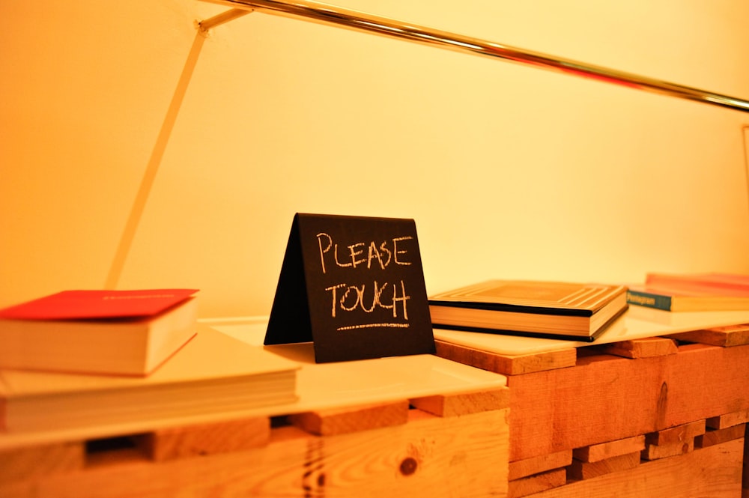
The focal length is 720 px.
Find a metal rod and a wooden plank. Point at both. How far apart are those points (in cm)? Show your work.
Metal rod: at (222, 19), depth ≈ 103.1 cm
Wooden plank: at (506, 361), depth ≈ 88.0 cm
Offset in the image plane ≈ 60.0 cm
Depth offset = 103.1 − 88.0 = 15.1 cm
Total distance = √(offset in the image plane² + depth offset²) = √(60.0² + 15.1²) = 61.9 cm
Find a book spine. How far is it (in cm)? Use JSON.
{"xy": [649, 299], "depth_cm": 131.0}
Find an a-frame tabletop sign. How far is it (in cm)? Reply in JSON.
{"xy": [353, 290], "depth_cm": 91.3}
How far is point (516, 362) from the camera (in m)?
0.88
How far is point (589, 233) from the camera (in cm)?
154.1
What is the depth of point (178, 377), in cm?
67.1
